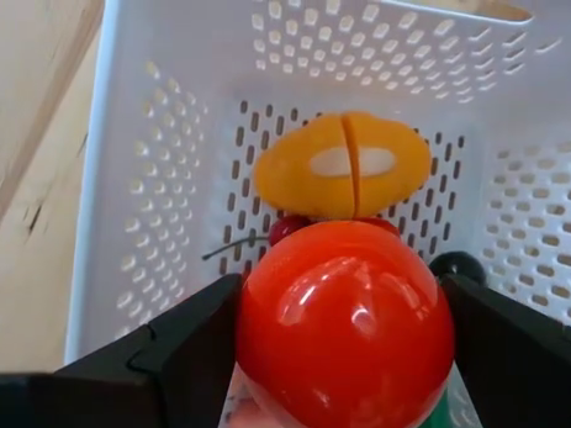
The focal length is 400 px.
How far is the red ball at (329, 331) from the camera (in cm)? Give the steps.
Actual size ≈ 4.8 cm
Opposite edges: (238, 331), (451, 331)
Apparent size = 451 − 238 = 213 px
Depth = focal length × actual size / apparent size = 400 × 4.8 / 213 = 9.0 cm
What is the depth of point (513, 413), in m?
0.076
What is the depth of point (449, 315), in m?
0.093
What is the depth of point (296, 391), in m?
0.085
